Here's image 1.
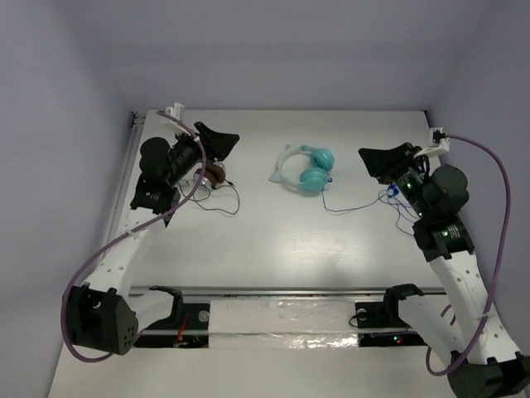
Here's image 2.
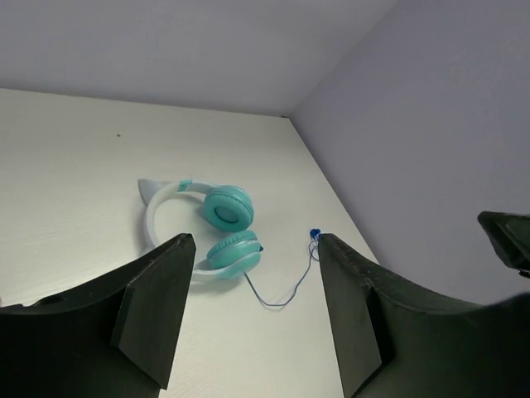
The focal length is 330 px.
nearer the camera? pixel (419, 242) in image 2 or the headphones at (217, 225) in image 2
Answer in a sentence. The headphones at (217, 225) in image 2 is closer.
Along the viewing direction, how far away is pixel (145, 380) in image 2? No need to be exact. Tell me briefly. Roughly 4 in from the viewpoint.
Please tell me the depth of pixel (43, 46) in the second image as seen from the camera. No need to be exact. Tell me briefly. Estimated at 18 in.
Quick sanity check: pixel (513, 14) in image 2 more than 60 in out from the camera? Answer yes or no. No
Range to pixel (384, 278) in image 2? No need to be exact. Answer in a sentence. It's roughly 4 in from the lens.
